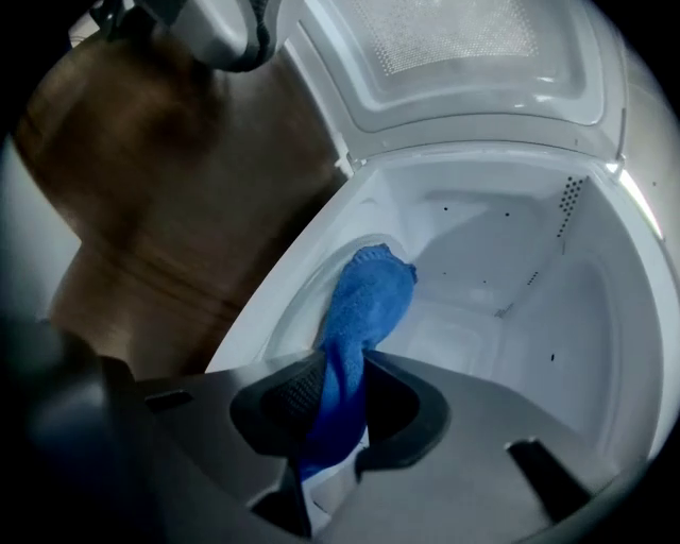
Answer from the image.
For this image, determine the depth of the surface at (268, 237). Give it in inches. 4.6 inches
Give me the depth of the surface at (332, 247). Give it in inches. 4.2 inches
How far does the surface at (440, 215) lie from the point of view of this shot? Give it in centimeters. 16.1 centimeters
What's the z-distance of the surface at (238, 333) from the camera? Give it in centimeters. 8.3 centimeters
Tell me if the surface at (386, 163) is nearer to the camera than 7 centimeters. no
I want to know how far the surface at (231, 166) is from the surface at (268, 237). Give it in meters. 0.059 meters
